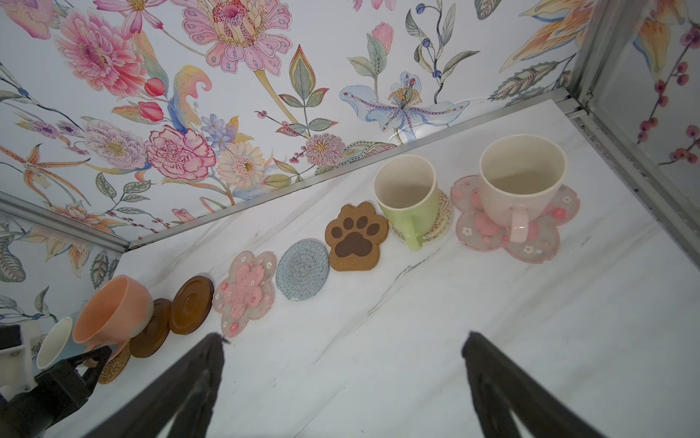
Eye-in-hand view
is the grey round thinner than 0.2 meters across

Yes

Please compute the straight-line distance between the brown disc at column 191, row 305 and the pink flower at column 244, row 291. Answer in meters.

~0.13 meters

How far away from the viewer does the brown paw sit, in meters?

~0.43 meters

What is the depth value of the brown disc, in meters?

~0.51 meters

